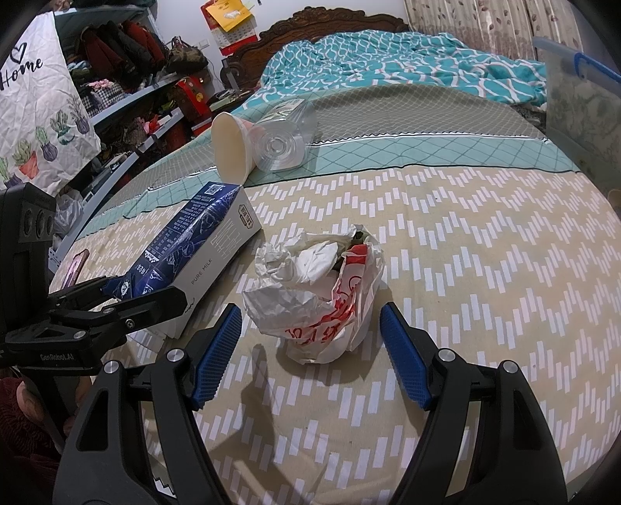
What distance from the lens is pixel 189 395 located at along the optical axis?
57 millimetres

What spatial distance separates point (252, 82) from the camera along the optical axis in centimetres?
172.9

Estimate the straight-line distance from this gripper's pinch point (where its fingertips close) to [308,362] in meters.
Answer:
0.031

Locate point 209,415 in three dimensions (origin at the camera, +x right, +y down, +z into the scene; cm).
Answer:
(-5.9, 9.7, 10.7)

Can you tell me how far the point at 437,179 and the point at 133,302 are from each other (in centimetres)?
24.1

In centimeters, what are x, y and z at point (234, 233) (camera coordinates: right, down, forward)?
(-5.5, -1.2, 16.9)

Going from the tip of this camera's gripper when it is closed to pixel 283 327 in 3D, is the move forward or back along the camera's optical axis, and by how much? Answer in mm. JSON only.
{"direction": "back", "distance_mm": 33}

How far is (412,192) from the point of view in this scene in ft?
0.590

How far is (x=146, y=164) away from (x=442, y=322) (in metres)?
1.668

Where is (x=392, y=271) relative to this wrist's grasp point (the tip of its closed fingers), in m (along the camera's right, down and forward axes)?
(0.049, -0.024, 0.009)

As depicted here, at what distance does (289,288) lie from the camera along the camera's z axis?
0.095m

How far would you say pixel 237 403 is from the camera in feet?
0.361

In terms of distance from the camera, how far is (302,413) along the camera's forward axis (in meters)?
0.099

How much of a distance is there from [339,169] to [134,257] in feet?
0.874

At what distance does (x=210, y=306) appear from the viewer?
16.0 centimetres

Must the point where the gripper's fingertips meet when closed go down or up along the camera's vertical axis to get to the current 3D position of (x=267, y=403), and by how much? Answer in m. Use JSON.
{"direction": "down", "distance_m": 0.045}

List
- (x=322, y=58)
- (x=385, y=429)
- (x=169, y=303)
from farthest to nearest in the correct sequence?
(x=322, y=58) → (x=169, y=303) → (x=385, y=429)

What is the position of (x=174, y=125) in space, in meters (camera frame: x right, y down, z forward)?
(-1.102, -1.015, 1.523)

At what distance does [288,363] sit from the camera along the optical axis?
12.0 cm

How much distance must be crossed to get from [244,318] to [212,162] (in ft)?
1.078

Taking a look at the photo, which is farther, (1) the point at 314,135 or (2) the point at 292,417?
(1) the point at 314,135

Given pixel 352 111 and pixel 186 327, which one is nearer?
pixel 186 327

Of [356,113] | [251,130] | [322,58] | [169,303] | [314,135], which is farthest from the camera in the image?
[322,58]

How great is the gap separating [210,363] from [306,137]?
0.882 feet

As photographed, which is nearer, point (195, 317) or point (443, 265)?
point (443, 265)

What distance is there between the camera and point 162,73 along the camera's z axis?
4.192 feet

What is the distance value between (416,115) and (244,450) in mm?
422
